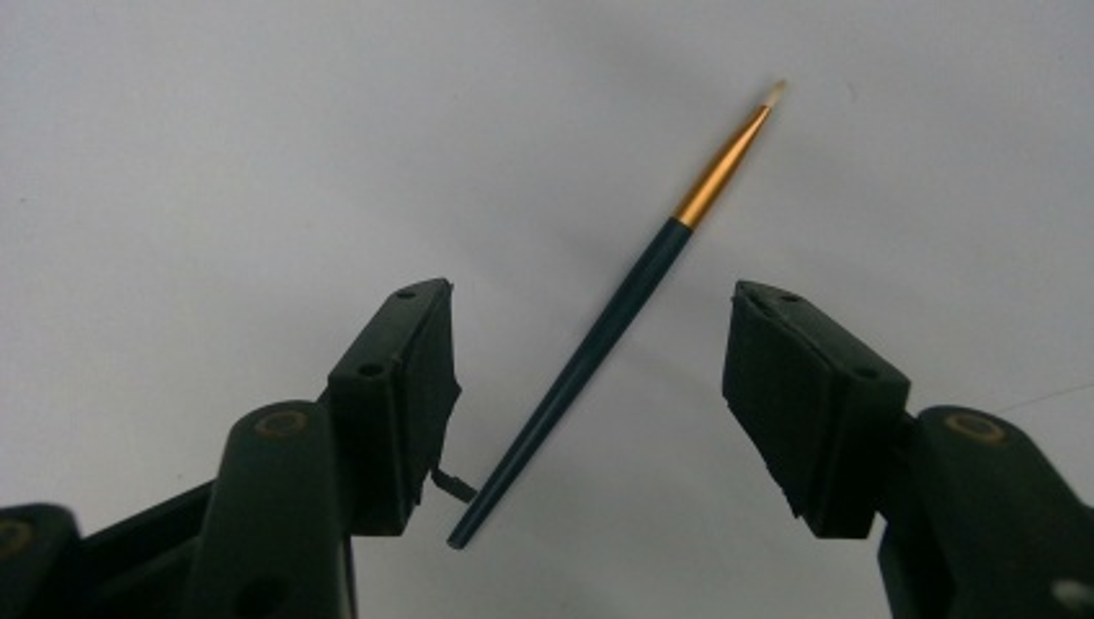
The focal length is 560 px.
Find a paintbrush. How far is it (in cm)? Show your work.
Position in the image: (607, 331)
Endpoints: (454, 548), (779, 83)
Size in pixels = sqrt((779 - 454)^2 + (548 - 83)^2) = 567 px
True size: about 15.8 cm
Distance from the camera = focal length * true size / size in pixels = 560 * 15.8 / 567 = 15.6 cm
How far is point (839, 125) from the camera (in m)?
0.15
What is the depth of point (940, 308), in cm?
15.3
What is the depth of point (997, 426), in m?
0.07
